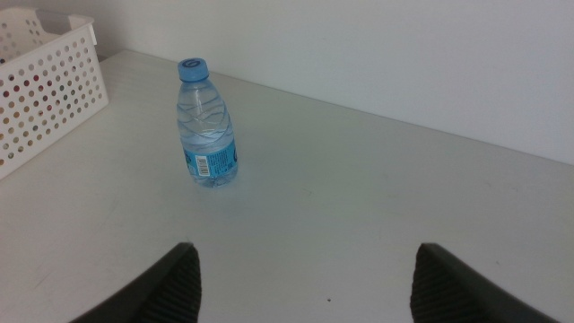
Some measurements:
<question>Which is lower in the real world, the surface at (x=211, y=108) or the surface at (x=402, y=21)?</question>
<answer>The surface at (x=211, y=108).</answer>
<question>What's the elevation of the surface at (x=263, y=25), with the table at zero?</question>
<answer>119 millimeters.</answer>
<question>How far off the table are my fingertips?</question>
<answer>262 millimeters.</answer>
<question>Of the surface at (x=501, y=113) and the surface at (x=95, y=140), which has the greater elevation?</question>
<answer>The surface at (x=501, y=113).</answer>
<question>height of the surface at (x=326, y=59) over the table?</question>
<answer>83 millimeters.</answer>
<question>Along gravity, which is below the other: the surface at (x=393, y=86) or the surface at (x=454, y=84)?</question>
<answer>The surface at (x=393, y=86).</answer>
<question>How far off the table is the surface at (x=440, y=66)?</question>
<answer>107 millimeters.</answer>
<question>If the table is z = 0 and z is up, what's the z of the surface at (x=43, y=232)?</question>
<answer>0 millimeters.</answer>
